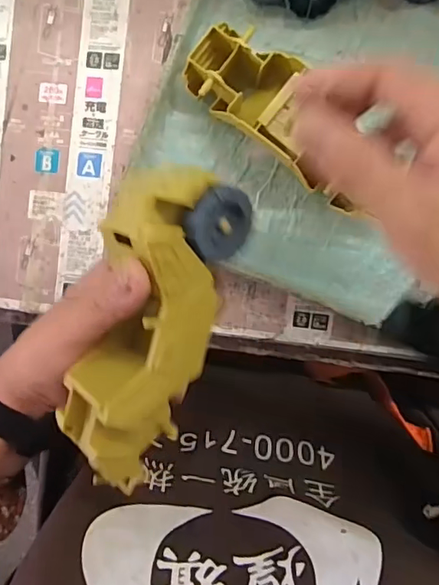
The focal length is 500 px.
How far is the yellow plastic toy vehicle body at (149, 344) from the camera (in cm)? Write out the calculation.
Endpoints: (203, 170), (96, 481)
Actual size ~ 17.1 cm
Apparent size = sqrt((203 - 96)**2 + (481 - 170)**2) = 329 px
Distance = focal length * actual size / apparent size = 500 * 17.1 / 329 = 26.0 cm
